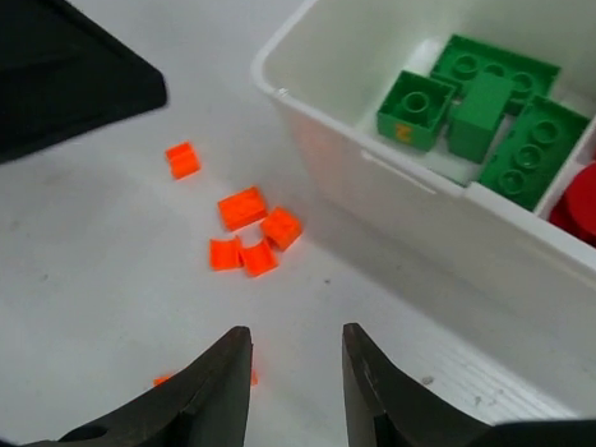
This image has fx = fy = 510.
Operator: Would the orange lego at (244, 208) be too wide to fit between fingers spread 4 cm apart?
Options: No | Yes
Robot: No
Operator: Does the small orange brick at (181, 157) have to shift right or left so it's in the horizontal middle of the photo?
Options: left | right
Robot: right
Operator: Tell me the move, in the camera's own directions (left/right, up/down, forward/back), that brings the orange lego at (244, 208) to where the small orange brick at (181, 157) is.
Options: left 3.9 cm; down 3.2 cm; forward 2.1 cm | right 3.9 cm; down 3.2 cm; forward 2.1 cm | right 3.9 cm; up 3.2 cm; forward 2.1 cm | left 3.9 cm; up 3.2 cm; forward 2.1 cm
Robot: left 3.9 cm; up 3.2 cm; forward 2.1 cm
